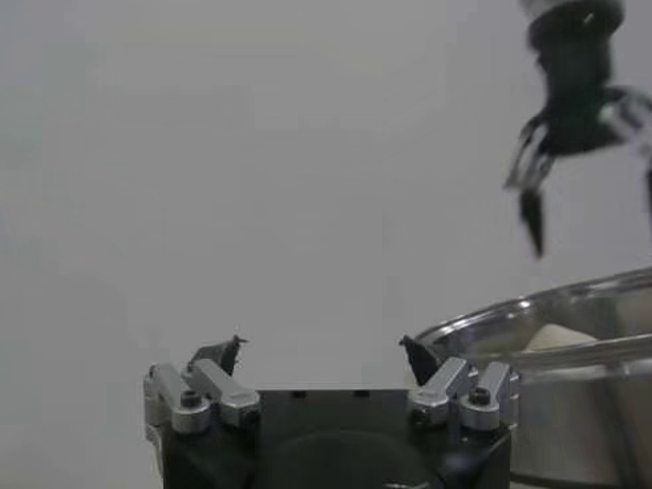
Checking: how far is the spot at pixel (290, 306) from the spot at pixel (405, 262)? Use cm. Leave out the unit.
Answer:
19.0
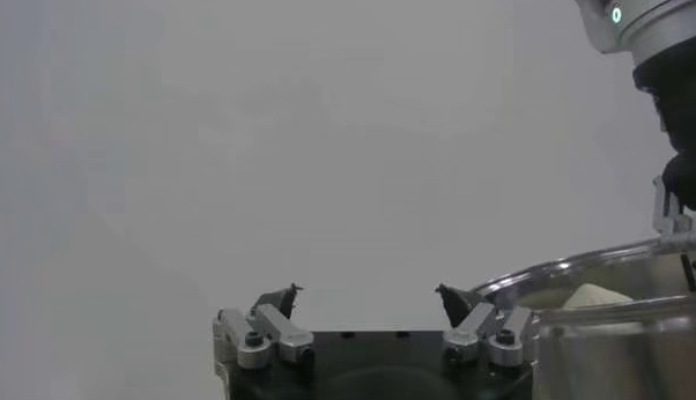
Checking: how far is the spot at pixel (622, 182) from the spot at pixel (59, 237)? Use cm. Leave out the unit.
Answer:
97.4
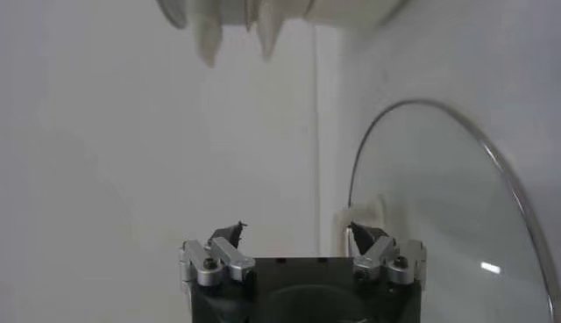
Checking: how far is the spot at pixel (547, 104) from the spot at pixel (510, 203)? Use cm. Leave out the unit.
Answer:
5.8
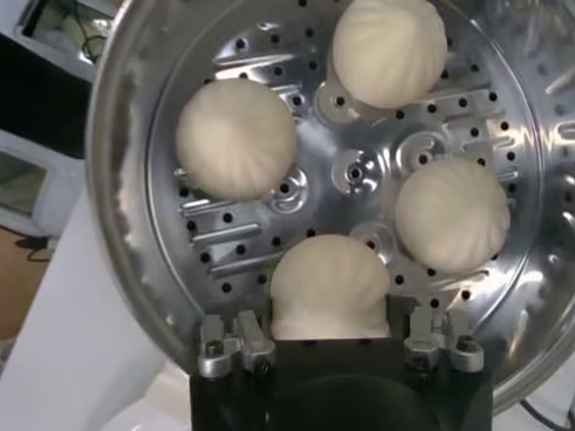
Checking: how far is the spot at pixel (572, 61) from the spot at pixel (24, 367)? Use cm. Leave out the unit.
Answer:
53.6
